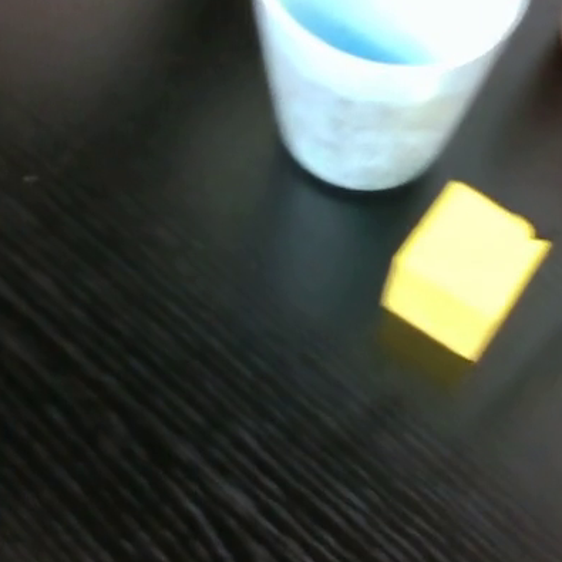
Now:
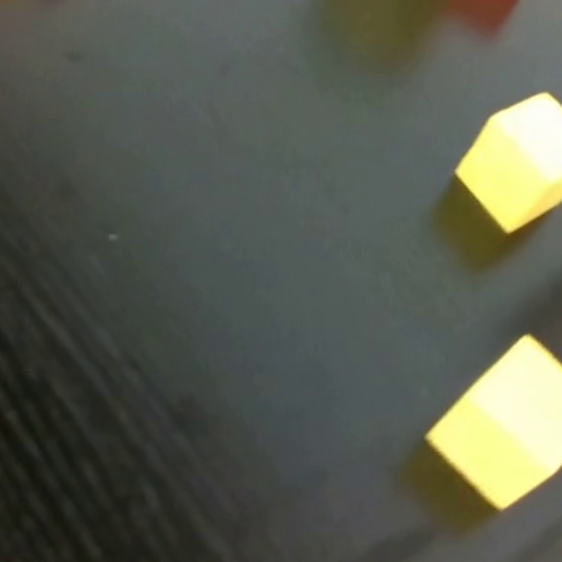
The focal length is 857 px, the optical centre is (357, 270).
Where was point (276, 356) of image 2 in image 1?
[217, 260]
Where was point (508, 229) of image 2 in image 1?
hidden
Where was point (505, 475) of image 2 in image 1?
[458, 330]
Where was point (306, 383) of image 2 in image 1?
[251, 279]
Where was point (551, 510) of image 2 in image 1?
[524, 346]
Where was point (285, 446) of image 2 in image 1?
[239, 345]
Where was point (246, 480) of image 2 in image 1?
[205, 386]
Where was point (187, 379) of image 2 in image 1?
[130, 303]
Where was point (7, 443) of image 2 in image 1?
out of view
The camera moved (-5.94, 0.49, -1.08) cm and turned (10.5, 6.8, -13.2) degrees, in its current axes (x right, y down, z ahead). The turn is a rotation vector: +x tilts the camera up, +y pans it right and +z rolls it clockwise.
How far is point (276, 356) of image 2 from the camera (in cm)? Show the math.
Same point in image 1: (217, 260)
Lens distortion: small
With the camera's turn undone = (217, 260) rotated by (-10.5, -6.8, 13.2) degrees = (96, 374)
Parallax in x = 96 - 276 = -180 px
Pixels from centre = 96 - 357 = -261 px
Depth = (focal length * move right - pixels from centre * move ahead) / parallax = (857 * (-5.94) - (-261) * (-1.08)) / (-180) = (-5090.58 - 281.88) / (-180) = -5372.46 / (-180) = 29.8 cm
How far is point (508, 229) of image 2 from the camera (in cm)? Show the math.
Same point in image 1: hidden, so can't triangulate
Depth by eye ≈ 36.7 cm
